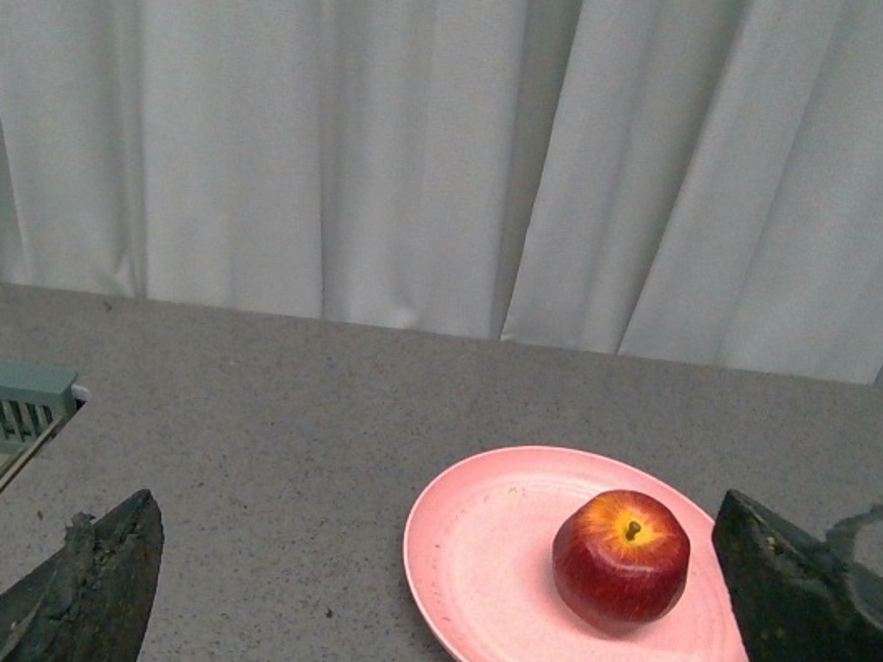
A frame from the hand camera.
Distance from the claw tips to the plate @ (488,582) is estimated at 14 inches.
In the left-right direction, the apple @ (621,558) is displaced from the claw by 5 inches to the right.
In this image, the depth of the apple @ (621,558) is roughly 15 inches.
